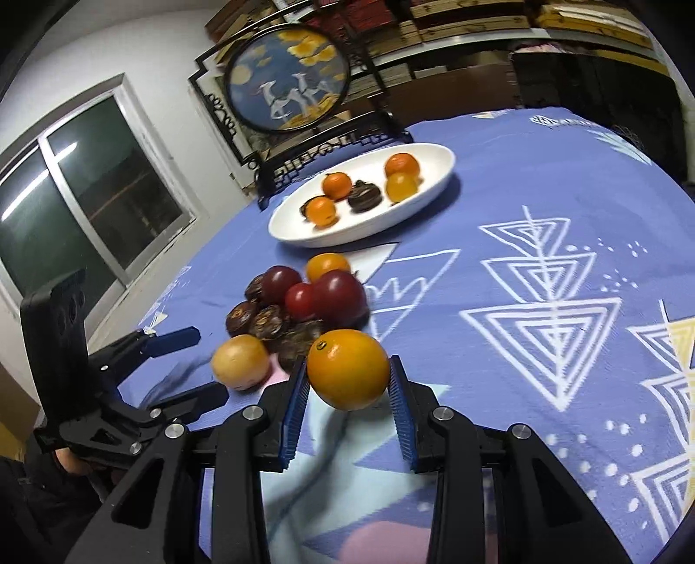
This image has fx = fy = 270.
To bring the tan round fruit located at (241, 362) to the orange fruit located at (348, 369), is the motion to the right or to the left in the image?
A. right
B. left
A
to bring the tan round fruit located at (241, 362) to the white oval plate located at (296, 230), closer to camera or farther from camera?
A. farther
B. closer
A
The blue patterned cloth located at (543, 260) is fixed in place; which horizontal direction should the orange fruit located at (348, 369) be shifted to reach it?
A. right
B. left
A
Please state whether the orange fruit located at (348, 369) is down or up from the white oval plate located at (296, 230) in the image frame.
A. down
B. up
A
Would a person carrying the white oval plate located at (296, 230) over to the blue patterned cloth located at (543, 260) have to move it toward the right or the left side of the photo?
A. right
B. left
A
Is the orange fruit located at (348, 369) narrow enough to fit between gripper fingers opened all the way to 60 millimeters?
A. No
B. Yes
B
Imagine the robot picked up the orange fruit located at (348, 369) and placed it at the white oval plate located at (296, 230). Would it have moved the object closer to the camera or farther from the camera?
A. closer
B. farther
B
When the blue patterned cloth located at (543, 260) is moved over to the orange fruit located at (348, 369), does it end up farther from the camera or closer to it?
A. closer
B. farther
A
